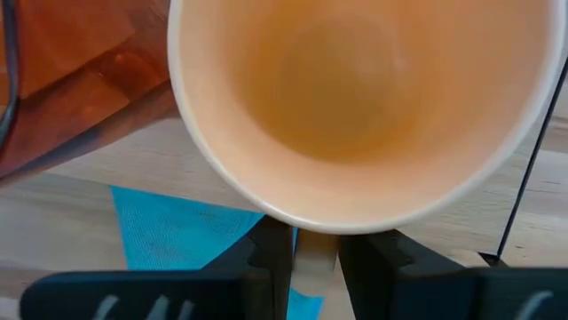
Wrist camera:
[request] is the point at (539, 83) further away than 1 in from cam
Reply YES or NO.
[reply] YES
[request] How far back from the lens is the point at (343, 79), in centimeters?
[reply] 14.0 cm
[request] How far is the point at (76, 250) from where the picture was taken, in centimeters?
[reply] 26.2 cm
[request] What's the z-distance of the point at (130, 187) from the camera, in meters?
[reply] 0.185 m
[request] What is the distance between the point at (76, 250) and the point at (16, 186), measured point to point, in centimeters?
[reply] 7.7 cm
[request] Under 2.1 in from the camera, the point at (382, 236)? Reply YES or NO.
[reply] NO
